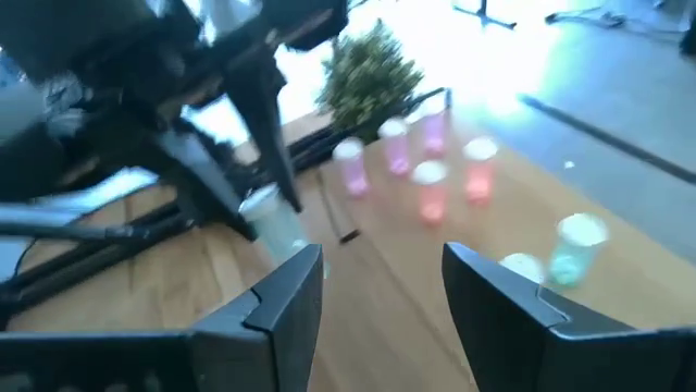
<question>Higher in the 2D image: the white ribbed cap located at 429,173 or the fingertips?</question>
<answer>The white ribbed cap located at 429,173</answer>
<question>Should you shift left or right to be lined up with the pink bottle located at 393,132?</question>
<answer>Right</answer>
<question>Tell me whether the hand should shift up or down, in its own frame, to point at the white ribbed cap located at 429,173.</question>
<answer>Down</answer>
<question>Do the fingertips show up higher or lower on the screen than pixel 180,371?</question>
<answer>Higher</answer>
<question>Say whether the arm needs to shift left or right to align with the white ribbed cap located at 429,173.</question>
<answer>Right</answer>
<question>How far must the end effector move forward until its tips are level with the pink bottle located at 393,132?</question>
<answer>269 mm</answer>
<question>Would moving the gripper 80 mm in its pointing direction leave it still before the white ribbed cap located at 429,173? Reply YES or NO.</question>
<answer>YES</answer>
